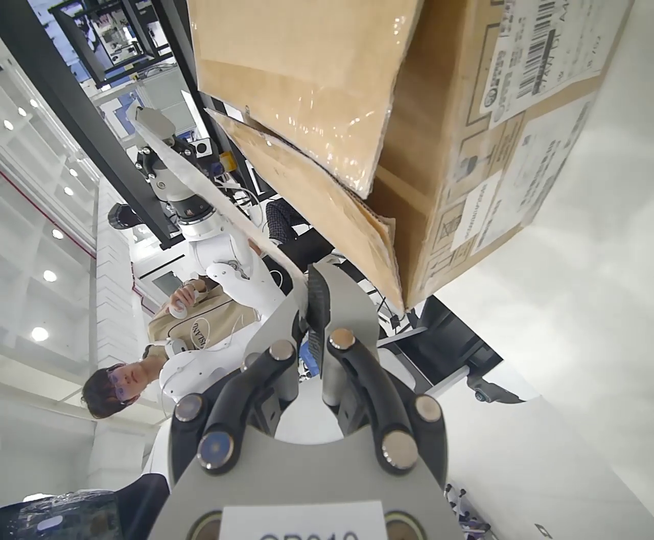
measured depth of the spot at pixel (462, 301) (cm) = 38
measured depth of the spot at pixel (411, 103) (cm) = 10
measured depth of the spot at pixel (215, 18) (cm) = 18
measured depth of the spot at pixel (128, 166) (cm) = 77
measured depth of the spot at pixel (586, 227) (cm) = 20
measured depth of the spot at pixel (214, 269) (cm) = 45
